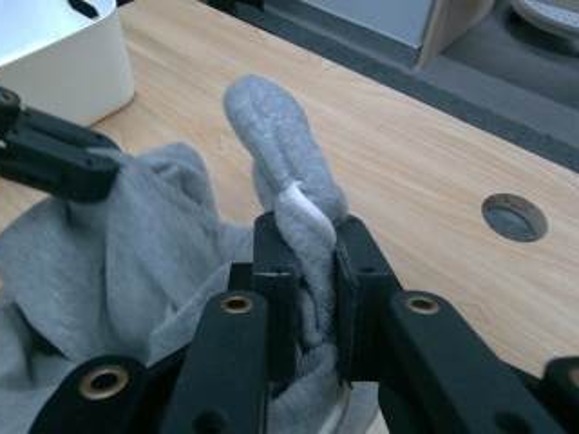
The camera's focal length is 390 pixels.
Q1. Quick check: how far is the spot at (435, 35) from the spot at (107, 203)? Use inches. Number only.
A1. 61.2

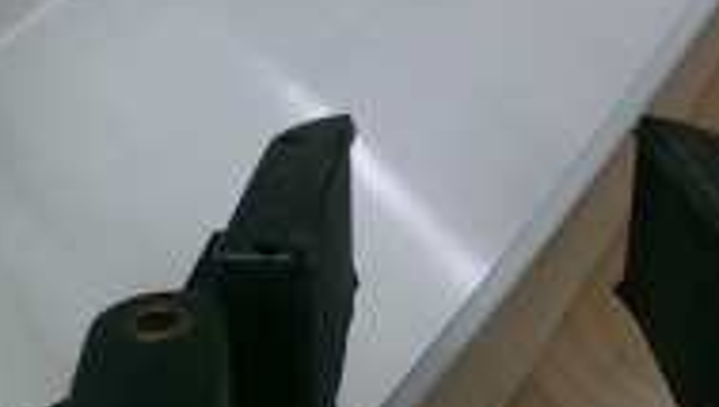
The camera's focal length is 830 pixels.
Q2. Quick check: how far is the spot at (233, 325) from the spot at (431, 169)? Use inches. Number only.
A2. 5.1

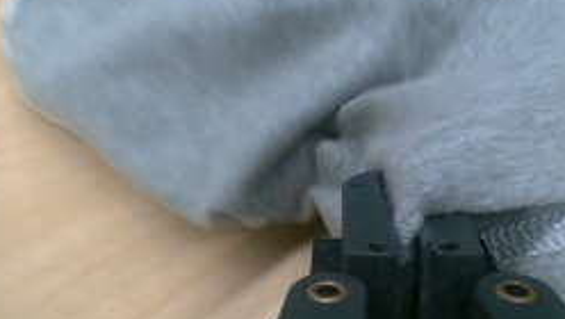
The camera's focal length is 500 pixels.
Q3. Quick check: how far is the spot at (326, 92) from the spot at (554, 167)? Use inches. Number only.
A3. 3.2

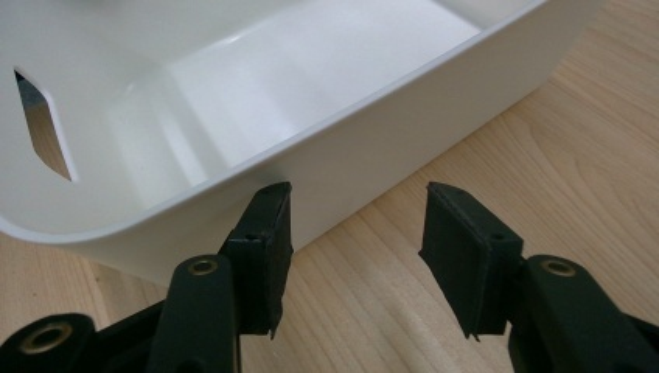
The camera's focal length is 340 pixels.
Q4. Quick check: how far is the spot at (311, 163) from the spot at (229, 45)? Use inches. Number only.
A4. 8.0

